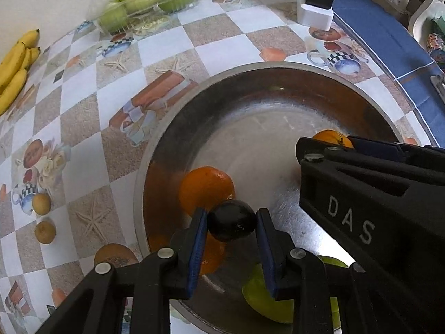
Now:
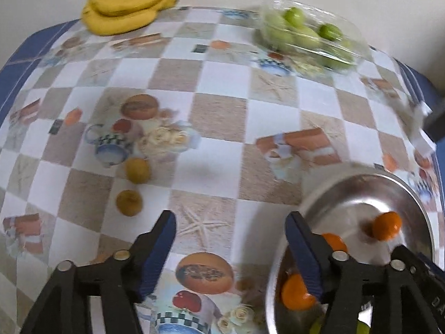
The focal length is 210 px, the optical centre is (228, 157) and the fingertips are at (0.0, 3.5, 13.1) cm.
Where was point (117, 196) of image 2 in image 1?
[34, 232]
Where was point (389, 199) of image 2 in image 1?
[281, 90]
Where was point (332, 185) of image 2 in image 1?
[178, 112]
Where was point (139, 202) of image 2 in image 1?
[51, 228]
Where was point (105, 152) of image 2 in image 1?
[26, 203]
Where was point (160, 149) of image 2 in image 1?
[50, 177]
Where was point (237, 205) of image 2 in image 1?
[111, 188]
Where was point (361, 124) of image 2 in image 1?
[219, 39]
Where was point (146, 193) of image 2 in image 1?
[54, 217]
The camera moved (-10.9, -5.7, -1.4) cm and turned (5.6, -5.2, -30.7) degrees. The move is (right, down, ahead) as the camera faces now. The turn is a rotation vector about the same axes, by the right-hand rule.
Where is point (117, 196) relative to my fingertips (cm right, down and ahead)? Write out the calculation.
Match in image 1: (34, 232)
Lens distortion: too large to triangulate
Depth ≈ 17.4 cm
Right of the camera ≈ -10.4 cm
Down from the camera ≈ 3.6 cm
From the fingertips = (right, down, depth) - fingertips = (-10.4, 3.6, 17.4) - (0.0, 3.5, 13.1) = (-10.4, 0.1, 4.3) cm
Would closing now pinch that exact spot? no
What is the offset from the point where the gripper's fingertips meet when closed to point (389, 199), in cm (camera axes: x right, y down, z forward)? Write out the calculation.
Match in image 1: (281, 90)
Lens distortion: too large to triangulate
Depth ≈ 19.7 cm
Right of the camera ≈ 19.4 cm
Down from the camera ≈ 5.0 cm
From the fingertips = (right, down, depth) - fingertips = (19.4, 5.0, 19.7) - (0.0, 3.5, 13.1) = (19.4, 1.5, 6.6) cm
Would closing now pinch that exact spot? no
